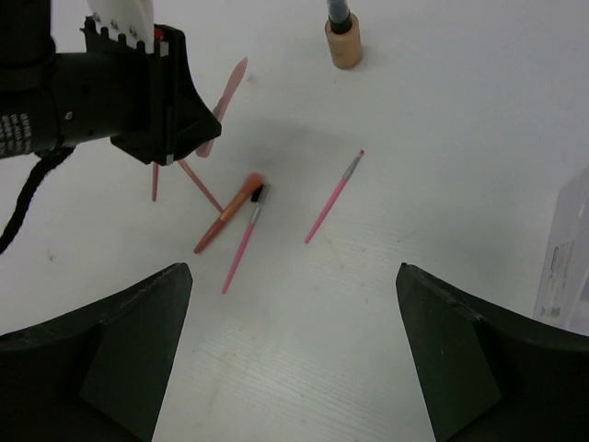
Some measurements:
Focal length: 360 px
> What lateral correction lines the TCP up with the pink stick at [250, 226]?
The lateral move that lines the hand up with the pink stick at [250, 226] is 4.7 centimeters left.
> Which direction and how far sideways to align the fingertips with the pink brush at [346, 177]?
With respect to the gripper tips, the lateral displacement of the pink brush at [346, 177] is 5.8 centimeters right.
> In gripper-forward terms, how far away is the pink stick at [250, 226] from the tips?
Along where the gripper points, the separation between its tips and the pink stick at [250, 226] is 18.2 centimeters.
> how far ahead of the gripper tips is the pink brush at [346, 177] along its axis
The approach depth from the fingertips to the pink brush at [346, 177] is about 21.2 centimeters.
